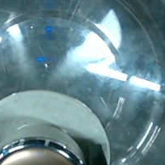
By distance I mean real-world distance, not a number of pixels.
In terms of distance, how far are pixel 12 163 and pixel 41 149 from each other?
13mm

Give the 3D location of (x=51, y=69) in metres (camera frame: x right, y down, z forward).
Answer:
(-0.019, -0.008, 0.196)

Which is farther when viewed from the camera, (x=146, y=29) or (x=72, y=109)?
(x=146, y=29)

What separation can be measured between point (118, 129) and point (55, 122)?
0.066 meters

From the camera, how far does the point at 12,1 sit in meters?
0.185

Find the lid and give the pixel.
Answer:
(41, 31)

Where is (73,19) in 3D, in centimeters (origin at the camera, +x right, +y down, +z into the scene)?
(-0.5, -3.9, 19.2)

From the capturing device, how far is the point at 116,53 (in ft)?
0.652

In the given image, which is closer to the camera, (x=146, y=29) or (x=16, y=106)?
(x=16, y=106)

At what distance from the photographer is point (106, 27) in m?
0.195

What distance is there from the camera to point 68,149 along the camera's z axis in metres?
0.133

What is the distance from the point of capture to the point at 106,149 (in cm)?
16.2

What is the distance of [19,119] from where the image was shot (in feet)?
0.497

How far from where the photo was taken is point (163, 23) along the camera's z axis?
18.8 centimetres

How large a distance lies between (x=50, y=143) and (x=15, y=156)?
0.015m

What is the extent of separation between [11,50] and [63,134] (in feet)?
0.248

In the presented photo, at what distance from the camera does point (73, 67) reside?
19.8 centimetres
